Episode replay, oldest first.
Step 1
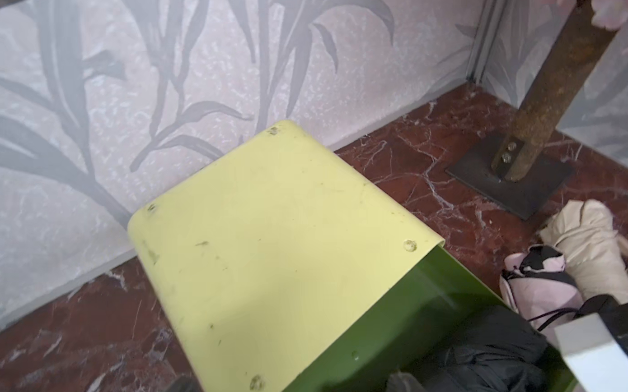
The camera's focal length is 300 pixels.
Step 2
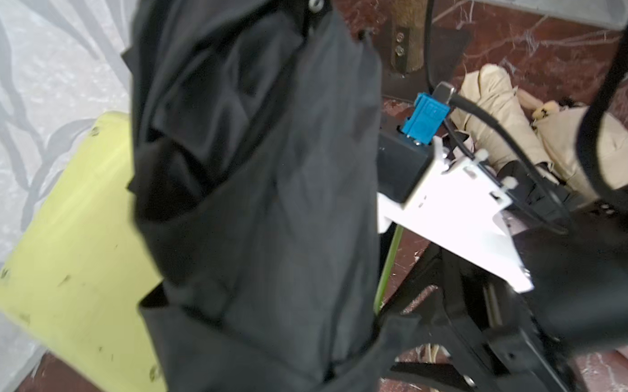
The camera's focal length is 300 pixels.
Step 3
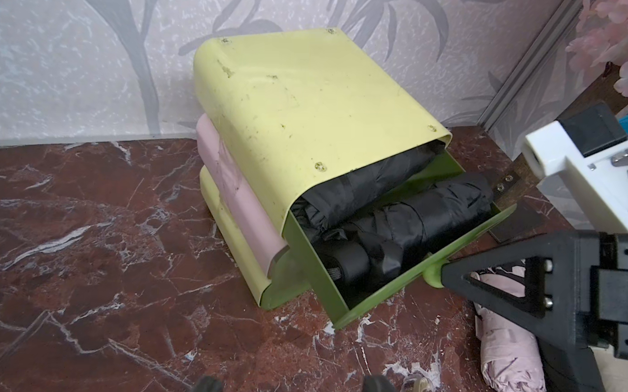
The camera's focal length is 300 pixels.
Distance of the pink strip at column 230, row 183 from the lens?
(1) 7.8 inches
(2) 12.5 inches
2
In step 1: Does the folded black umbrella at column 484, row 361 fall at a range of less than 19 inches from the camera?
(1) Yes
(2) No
1
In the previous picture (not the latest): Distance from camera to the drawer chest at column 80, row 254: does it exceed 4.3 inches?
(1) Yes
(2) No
1
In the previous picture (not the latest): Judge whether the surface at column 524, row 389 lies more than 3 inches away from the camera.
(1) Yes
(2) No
1
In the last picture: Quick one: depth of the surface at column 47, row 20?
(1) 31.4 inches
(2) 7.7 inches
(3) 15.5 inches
3
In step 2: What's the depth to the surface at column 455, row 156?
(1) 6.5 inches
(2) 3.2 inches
1
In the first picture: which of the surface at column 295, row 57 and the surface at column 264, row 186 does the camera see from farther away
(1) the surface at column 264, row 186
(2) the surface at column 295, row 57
2
